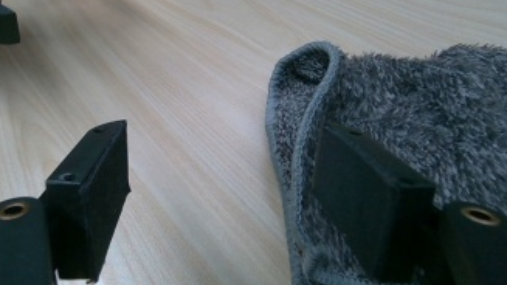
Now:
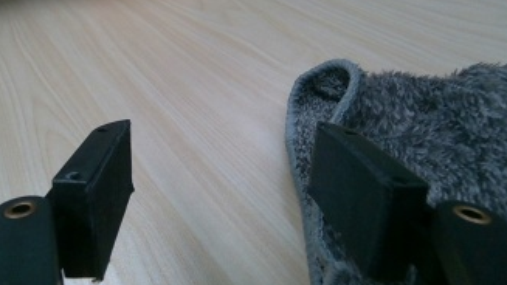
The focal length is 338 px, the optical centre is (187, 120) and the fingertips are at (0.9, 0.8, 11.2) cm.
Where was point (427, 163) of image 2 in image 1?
[406, 145]
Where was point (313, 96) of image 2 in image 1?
[294, 80]
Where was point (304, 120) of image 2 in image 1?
[285, 104]
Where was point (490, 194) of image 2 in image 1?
[467, 174]
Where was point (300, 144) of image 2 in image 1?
[280, 129]
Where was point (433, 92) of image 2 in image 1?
[413, 73]
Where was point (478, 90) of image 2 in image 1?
[456, 71]
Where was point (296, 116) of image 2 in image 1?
[277, 101]
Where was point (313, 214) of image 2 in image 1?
[294, 199]
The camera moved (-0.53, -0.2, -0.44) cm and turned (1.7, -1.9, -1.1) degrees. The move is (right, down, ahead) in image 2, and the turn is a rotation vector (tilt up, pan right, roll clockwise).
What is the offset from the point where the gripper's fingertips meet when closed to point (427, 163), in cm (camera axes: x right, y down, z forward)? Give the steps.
In image 1: (406, 145)
Lens distortion: small
Without the rotation = (406, 145) rotated by (-1.7, 1.9, 1.1) degrees = (422, 160)
Disparity in x = 422 - 427 = -5 px, too small to triangulate
Depth ~ 14.6 cm
Right of the camera = (x - centre x) * depth / focal length = (427 - 187) * 14.6 / 338 = 10.4 cm
Down from the camera = (y - centre y) * depth / focal length = (163 - 120) * 14.6 / 338 = 1.9 cm
From the fingertips = (right, down, depth) - fingertips = (10.4, 1.9, 14.6) - (0.9, 0.8, 11.2) = (9.5, 1.1, 3.4) cm
Between the fingers? no
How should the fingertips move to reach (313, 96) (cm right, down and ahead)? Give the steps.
In image 1: (294, 80)
Lens distortion: small
Without the rotation = (294, 80) rotated by (-1.7, 1.9, 1.1) degrees = (307, 92)
Disparity in x = 307 - 313 = -6 px, too small to triangulate
Depth ~ 17.8 cm
Right of the camera = (x - centre x) * depth / focal length = (313 - 187) * 17.8 / 338 = 6.6 cm
Down from the camera = (y - centre y) * depth / focal length = (96 - 120) * 17.8 / 338 = -1.3 cm
From the fingertips = (right, down, depth) - fingertips = (6.6, -1.3, 17.8) - (0.9, 0.8, 11.2) = (5.7, -2.1, 6.6) cm
Between the fingers? no
